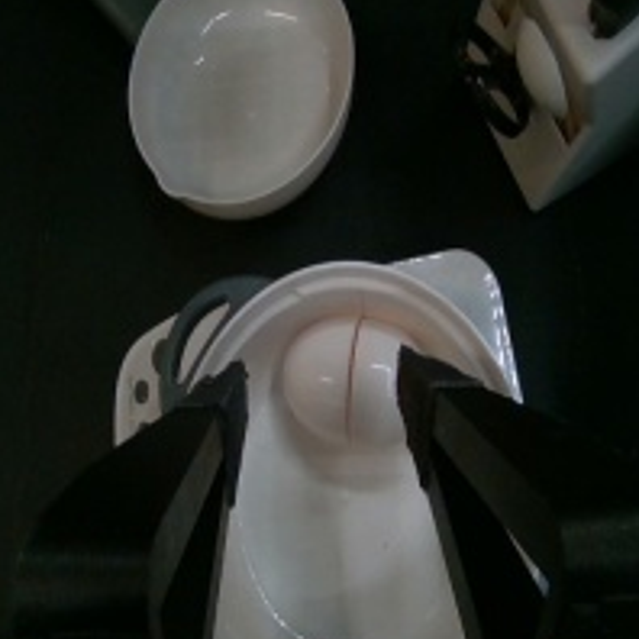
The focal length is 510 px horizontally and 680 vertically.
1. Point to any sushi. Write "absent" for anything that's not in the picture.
absent
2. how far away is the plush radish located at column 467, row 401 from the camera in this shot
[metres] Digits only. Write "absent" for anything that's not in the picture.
absent
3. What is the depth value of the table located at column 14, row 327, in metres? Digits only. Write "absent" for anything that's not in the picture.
0.25
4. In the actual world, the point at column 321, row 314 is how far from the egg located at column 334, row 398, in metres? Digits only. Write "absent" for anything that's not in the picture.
0.02
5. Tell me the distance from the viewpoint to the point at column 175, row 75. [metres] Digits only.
0.27
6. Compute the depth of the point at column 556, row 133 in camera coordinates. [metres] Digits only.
0.22
